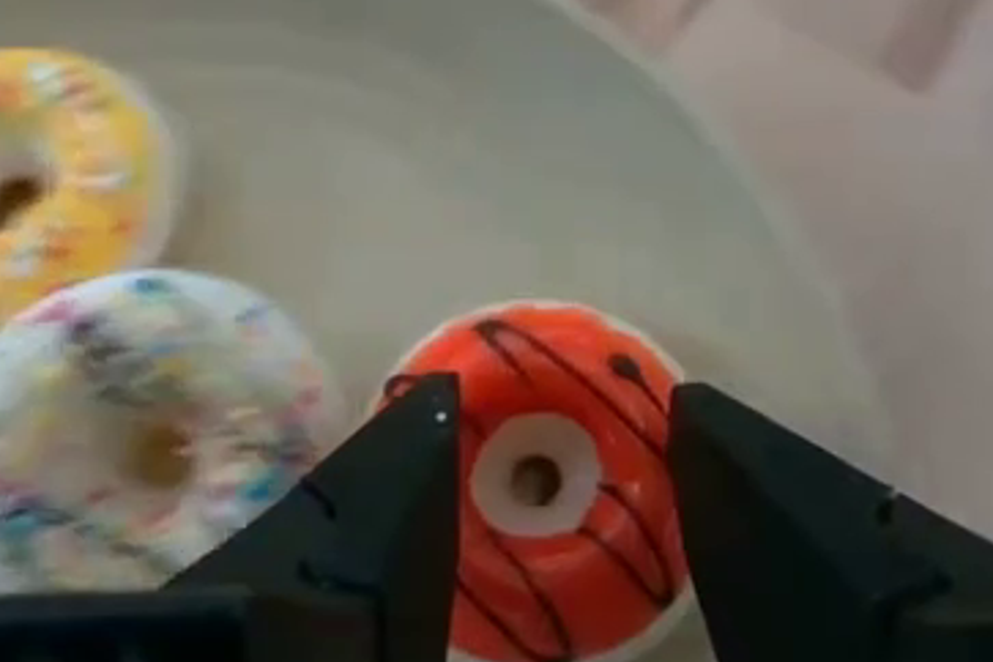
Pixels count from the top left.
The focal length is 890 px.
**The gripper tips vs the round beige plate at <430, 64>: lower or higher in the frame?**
lower

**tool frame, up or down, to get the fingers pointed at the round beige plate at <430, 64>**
up

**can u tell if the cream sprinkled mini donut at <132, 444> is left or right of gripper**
left

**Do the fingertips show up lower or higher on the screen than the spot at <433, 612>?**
higher

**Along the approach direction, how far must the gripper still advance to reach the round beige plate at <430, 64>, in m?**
roughly 0.058 m

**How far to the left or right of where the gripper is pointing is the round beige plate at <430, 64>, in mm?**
left 21 mm

